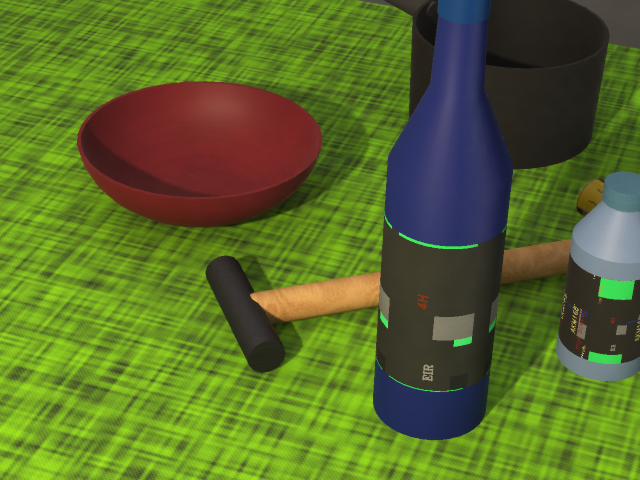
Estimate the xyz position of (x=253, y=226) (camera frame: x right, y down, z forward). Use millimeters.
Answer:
(-53, -11, 1189)

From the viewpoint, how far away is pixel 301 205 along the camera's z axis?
121.8cm

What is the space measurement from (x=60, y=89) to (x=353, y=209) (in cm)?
33.2

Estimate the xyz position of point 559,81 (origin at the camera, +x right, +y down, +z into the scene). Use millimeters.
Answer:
(198, -131, 1239)

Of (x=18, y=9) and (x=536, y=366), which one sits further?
(x=18, y=9)

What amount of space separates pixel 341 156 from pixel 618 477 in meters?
0.439

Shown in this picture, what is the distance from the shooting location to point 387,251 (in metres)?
0.926

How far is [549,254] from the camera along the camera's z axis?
112.5cm

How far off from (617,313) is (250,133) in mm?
397

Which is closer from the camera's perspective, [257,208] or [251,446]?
[251,446]

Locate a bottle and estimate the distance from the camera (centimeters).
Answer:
[443,242], 89.4 centimeters

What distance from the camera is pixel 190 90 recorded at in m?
1.276

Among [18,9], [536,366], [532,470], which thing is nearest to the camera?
[532,470]

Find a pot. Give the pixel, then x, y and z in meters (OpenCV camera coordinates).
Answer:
(528, 98), at (0.172, -0.117, 1.241)

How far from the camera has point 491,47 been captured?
1.395 metres

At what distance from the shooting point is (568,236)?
3.906 feet

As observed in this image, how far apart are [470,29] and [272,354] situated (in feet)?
0.955

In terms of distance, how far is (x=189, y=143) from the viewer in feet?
4.175

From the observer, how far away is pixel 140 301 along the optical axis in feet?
3.602
